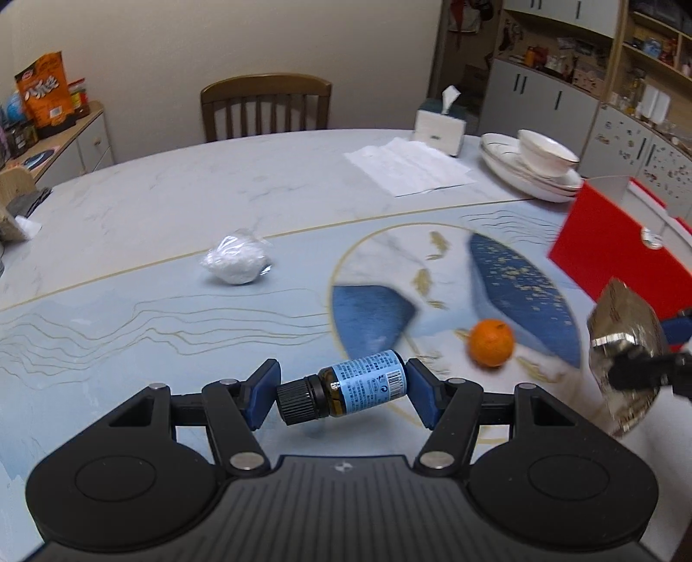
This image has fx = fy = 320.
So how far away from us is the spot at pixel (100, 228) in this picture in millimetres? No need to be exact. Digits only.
316
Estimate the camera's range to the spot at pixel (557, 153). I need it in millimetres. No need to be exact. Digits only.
445
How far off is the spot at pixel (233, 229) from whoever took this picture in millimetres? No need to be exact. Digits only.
325
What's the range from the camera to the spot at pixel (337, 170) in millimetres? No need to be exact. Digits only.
439
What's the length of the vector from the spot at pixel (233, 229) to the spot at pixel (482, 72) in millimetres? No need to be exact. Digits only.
2819
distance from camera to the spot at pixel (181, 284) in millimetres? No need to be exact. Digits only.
264
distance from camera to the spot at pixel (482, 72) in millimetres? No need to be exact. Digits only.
2106
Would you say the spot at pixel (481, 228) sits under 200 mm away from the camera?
No
